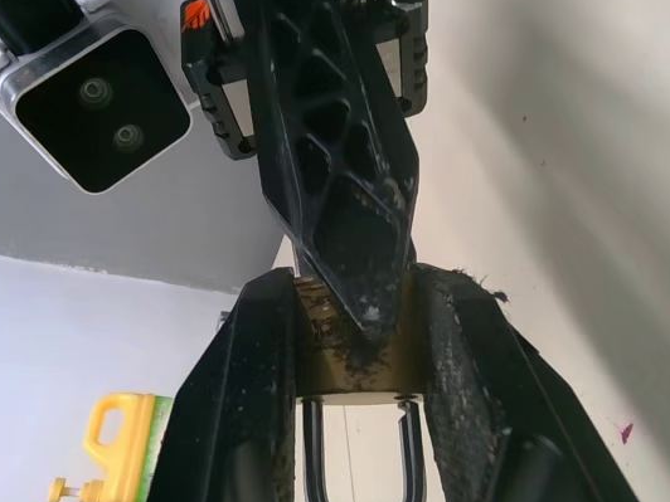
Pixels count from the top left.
Input: camera to the padlock at <352, 354> longer than camera to the spot at <189, 23>?
A) No
B) Yes
Output: A
Input: How far does the camera sit from the spot at <600, 318>?
A) 0.279 metres
B) 0.105 metres
C) 0.171 metres
D) 0.064 metres
Output: C
Input: whats closer to the camera the spot at <641, 94> or the spot at <368, 223>
A) the spot at <368, 223>
B) the spot at <641, 94>
Output: A
Input: Depth ordering question: the spot at <380, 223> in front of the spot at <558, 127> relative to the camera?
A) Yes
B) No
Output: A
Input: I'd like the distance from the camera to the spot at <300, 296>.
A) 0.054 metres
B) 0.088 metres
Output: B
Input: What's the spatial distance between the padlock at <352, 354> and the spot at <380, 223>?
A) 0.041 metres
B) 0.013 metres
C) 0.023 metres
Output: C
